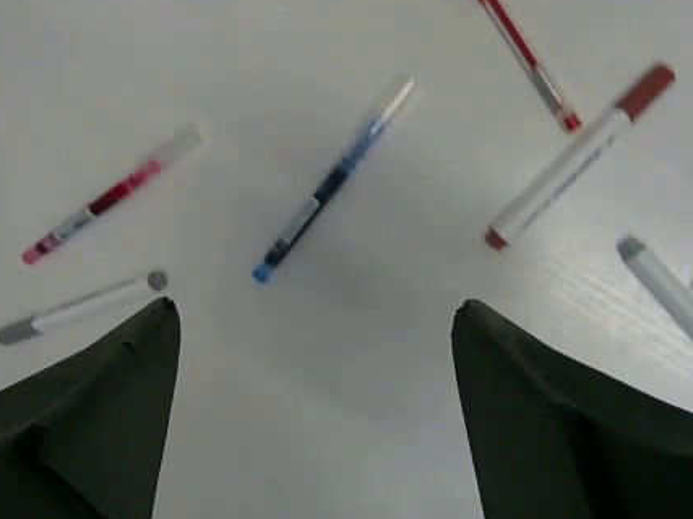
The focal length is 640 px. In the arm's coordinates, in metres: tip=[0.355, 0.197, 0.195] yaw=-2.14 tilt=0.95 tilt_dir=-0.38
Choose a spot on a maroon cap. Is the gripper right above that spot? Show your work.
Maroon cap: pixel (661, 75)
Spot straight below the gripper: (418, 285)
Gap right in the picture: about 0.123 m
Gap up in the picture: about 0.103 m
Picture right, in the arm's axes = (cos(yaw), sin(yaw)) = (cos(-2.14), sin(-2.14)) = (-0.539, -0.842)
Picture up, in the arm's axes = (-sin(yaw), cos(yaw)) = (0.842, -0.539)
Move = gap right * picture right + gap up * picture up = 0.123 * (-0.539, -0.842) + 0.103 * (0.842, -0.539) = (0.020, -0.159) m
Goal = tip + move = (0.355, 0.197) + (0.020, -0.159) = (0.375, 0.038) m
Length of the move = sqrt(0.020^2 + (-0.159)^2) = 0.160 m
Lined up (within 0.02 m)? 0.160 >= 0.02, so no
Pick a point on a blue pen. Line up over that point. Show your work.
Blue pen: pixel (387, 106)
Spot straight below the gripper: (418, 285)
Gap right in the picture: about -0.015 m
Gap up in the picture: about 0.099 m
Picture right, in the arm's axes = (cos(yaw), sin(yaw)) = (cos(-2.14), sin(-2.14)) = (-0.539, -0.842)
Picture up, in the arm's axes = (-sin(yaw), cos(yaw)) = (0.842, -0.539)
Move = gap right * picture right + gap up * picture up = -0.015 * (-0.539, -0.842) + 0.099 * (0.842, -0.539) = (0.091, -0.041) m
Goal = tip + move = (0.355, 0.197) + (0.091, -0.041) = (0.446, 0.156) m
Length of the move = sqrt(0.091^2 + (-0.041)^2) = 0.100 m
Lined up before moving (within 0.02 m)? 0.100 >= 0.02, so no
